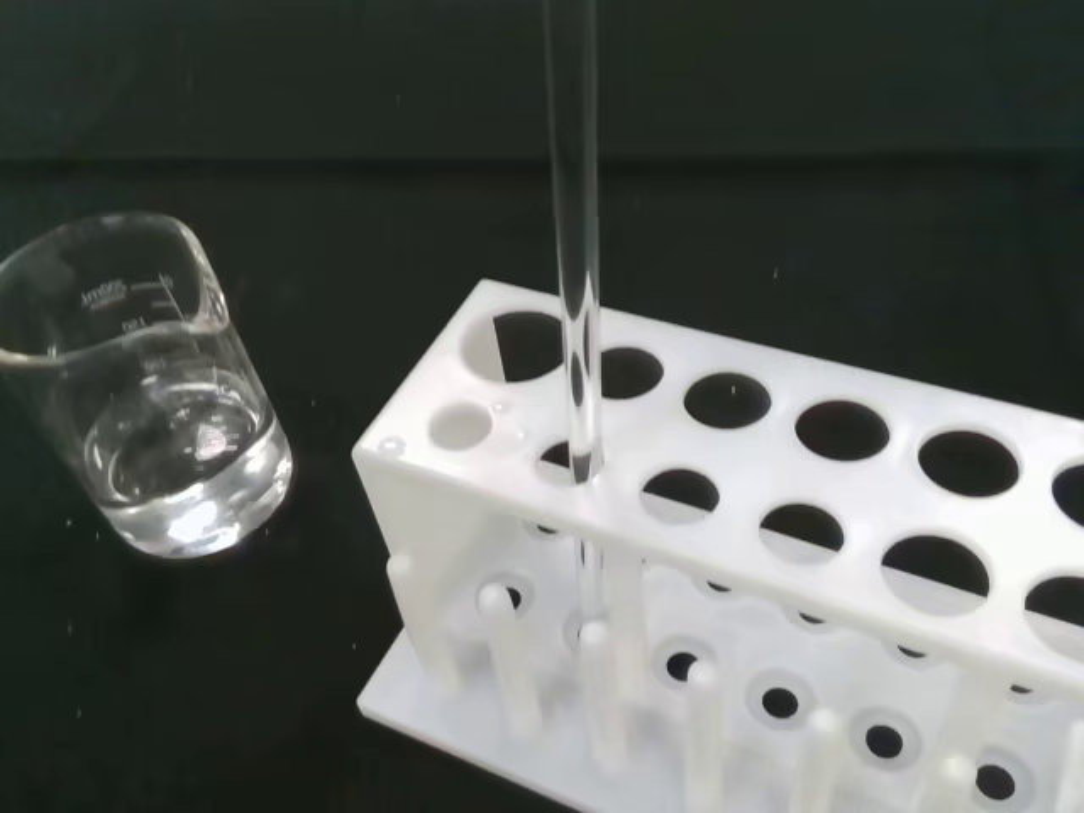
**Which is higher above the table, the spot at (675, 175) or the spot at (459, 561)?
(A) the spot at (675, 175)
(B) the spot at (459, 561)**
B

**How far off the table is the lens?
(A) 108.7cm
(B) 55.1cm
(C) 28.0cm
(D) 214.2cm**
C

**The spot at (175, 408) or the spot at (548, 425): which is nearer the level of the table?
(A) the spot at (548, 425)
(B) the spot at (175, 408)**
B

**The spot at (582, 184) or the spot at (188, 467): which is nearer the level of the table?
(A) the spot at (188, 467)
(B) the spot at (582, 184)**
A

